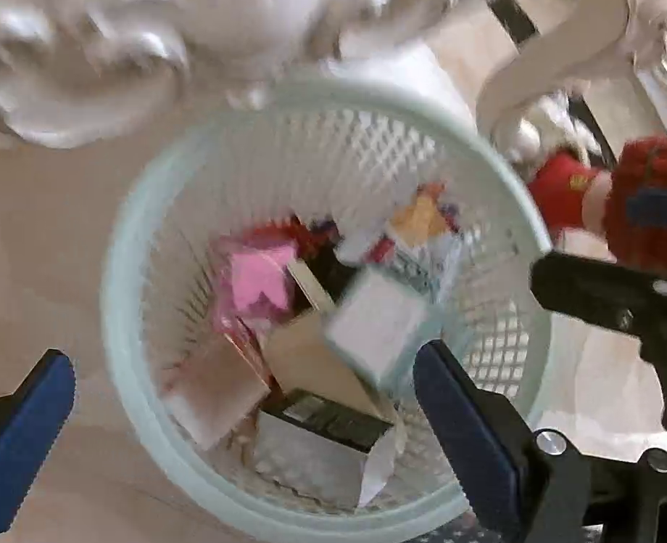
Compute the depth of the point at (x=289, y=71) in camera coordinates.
Approx. 7.0 in
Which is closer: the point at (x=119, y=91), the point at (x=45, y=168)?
The point at (x=119, y=91)
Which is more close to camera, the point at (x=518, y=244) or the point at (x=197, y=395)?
The point at (x=197, y=395)
